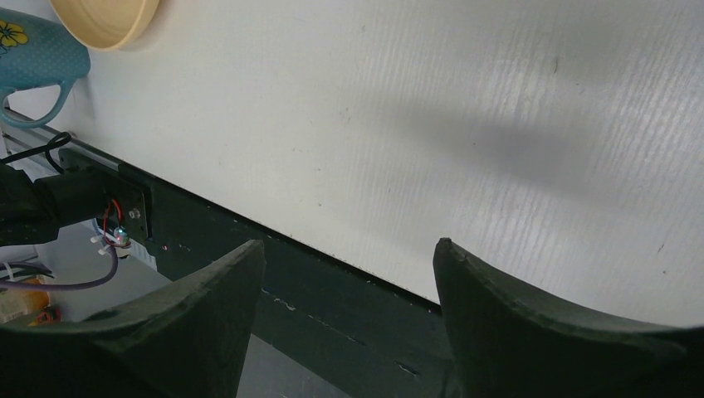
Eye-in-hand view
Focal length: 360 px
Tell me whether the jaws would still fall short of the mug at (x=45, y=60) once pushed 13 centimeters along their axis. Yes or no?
yes

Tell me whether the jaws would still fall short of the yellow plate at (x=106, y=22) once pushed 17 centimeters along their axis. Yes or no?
yes

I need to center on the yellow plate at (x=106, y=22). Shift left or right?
Going by the photo, left.

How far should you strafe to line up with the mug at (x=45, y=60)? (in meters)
0.314 meters left, roughly.

